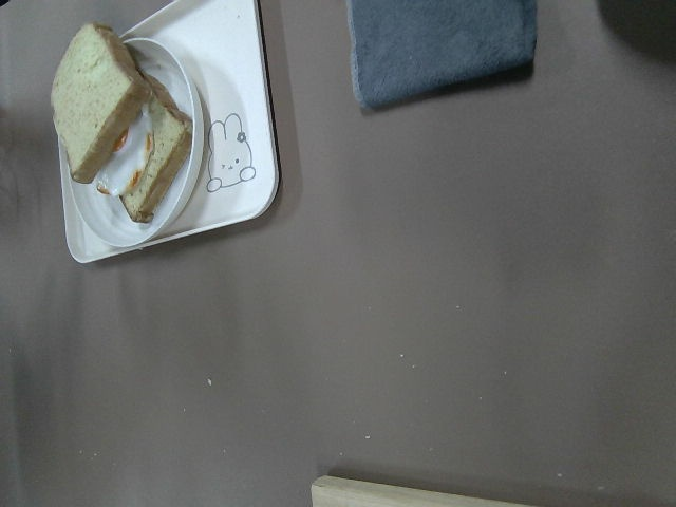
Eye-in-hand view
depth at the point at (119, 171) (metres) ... 0.482
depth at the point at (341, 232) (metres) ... 0.377
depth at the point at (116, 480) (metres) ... 0.524
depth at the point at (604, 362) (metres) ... 0.281
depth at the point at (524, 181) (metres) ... 0.305
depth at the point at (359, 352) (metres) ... 0.368
